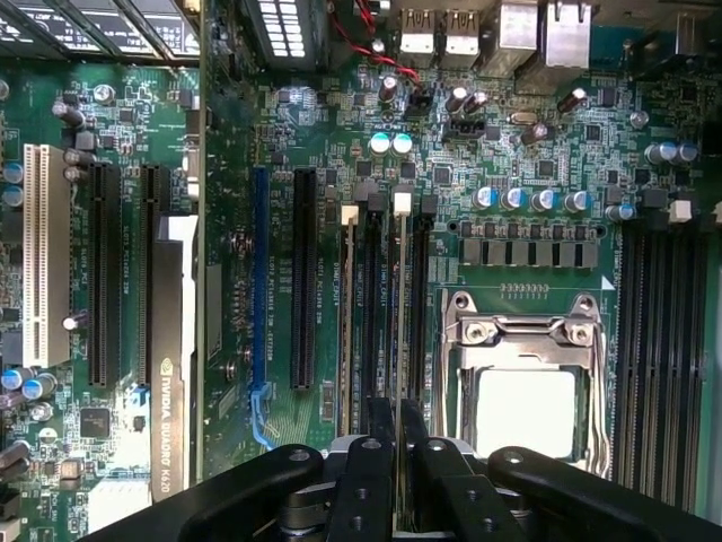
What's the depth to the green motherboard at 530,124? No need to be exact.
Roughly 19 cm.
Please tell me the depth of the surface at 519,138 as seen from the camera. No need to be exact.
Roughly 19 cm.
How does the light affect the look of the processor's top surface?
Strong glare, washed out white
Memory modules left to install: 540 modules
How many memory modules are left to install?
540 modules
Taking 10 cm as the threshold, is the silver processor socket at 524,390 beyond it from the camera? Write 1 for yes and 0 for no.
1
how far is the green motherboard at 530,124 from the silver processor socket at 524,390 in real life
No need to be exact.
Roughly 11 cm.
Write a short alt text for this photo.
A black gripper reaches over a green computer motherboard with memory slots and expansion slots.
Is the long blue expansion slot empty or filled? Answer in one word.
Empty
